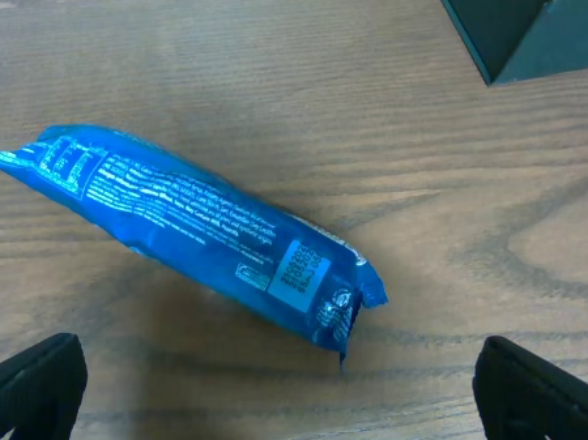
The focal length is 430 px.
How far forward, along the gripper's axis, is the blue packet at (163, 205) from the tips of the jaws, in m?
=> 0.088 m
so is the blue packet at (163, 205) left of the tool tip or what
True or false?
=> True
